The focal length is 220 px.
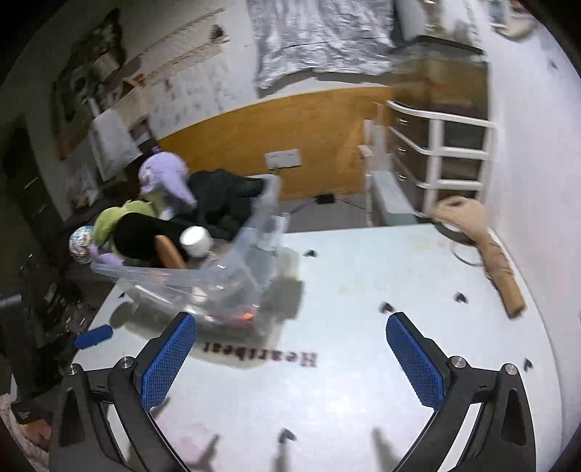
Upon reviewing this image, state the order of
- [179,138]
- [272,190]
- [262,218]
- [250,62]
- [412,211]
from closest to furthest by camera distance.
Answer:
[262,218], [272,190], [412,211], [250,62], [179,138]

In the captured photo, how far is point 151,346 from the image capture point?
0.072 m

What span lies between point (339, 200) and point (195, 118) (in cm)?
86.8

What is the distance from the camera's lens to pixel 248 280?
1.043 ft

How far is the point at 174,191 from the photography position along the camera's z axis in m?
0.333

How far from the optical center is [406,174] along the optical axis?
0.581 meters

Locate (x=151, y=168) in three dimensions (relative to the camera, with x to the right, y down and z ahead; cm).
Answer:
(-27.6, -15.9, 35.4)

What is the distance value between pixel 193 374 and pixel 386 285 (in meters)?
0.410

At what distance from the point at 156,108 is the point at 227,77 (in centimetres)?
47.0

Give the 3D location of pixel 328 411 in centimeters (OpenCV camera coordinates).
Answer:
(5.2, 23.4, 26.2)

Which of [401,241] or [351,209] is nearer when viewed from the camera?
[401,241]

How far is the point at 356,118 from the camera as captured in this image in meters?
0.857

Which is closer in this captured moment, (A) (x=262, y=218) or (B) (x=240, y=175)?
(A) (x=262, y=218)

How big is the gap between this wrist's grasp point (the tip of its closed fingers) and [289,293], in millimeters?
326

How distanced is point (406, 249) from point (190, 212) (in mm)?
464

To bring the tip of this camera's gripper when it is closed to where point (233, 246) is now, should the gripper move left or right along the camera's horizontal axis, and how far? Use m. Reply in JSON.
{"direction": "left", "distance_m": 0.070}

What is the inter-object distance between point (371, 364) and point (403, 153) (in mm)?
580

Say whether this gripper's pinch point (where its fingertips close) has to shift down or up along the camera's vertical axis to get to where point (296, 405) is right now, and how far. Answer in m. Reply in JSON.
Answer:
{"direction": "down", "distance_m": 0.196}

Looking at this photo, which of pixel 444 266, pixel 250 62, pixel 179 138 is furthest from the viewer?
pixel 179 138

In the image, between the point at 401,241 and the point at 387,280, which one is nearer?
the point at 387,280

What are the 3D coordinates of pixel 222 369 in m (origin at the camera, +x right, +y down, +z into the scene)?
(-0.126, 0.212, 0.344)

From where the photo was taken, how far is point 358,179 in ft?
3.442

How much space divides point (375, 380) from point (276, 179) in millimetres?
372

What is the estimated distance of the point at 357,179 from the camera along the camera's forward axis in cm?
104.8

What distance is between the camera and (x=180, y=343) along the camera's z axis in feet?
0.281

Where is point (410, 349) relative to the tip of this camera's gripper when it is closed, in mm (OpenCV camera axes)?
(48, 5, -51)

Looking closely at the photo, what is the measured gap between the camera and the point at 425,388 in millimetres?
62
